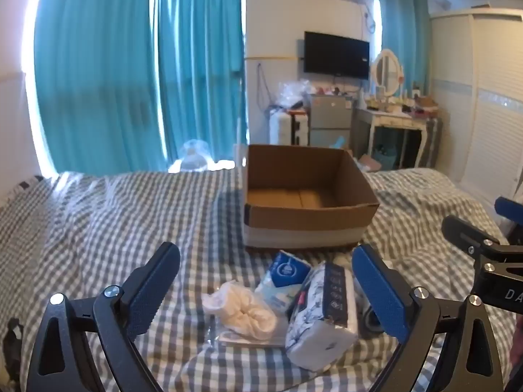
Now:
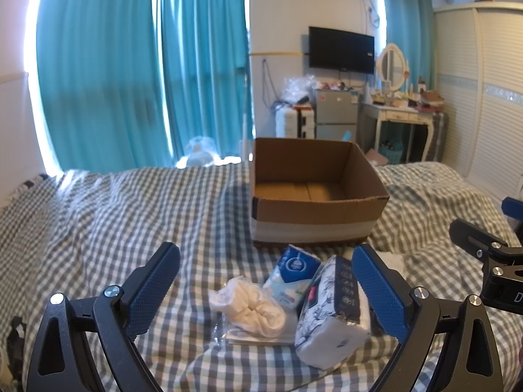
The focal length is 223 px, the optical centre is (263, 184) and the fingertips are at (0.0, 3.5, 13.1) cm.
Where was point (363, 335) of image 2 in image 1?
[351, 338]
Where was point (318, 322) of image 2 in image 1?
[307, 325]
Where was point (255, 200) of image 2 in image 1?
[247, 207]
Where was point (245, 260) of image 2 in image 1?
[238, 265]
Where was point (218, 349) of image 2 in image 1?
[211, 350]
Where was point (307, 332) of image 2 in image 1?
[297, 335]
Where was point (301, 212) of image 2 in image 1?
[292, 219]
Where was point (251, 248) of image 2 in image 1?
[243, 253]
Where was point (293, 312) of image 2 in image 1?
[284, 316]
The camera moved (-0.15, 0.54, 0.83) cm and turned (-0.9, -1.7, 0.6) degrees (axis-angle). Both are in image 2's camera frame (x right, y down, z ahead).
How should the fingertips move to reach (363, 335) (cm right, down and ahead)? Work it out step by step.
Match in image 1: (351, 338)
Lens distortion: too large to triangulate
Depth: about 14.6 cm
Right of the camera: about 8.6 cm
Down from the camera: about 13.1 cm
Offset = (right, down, depth) - fingertips = (8.6, 13.1, 14.6) - (0.0, 3.5, 13.1) = (8.6, 9.6, 1.5) cm
Would closing now pinch that exact spot? no
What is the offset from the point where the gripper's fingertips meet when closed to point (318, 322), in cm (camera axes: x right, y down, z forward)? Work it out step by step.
Match in image 1: (307, 325)
Lens distortion: too large to triangulate
Depth: about 16.6 cm
Right of the camera: about 4.9 cm
Down from the camera: about 12.2 cm
Offset = (right, down, depth) - fingertips = (4.9, 12.2, 16.6) - (0.0, 3.5, 13.1) = (4.9, 8.7, 3.5) cm
Would closing now pinch that exact spot? no
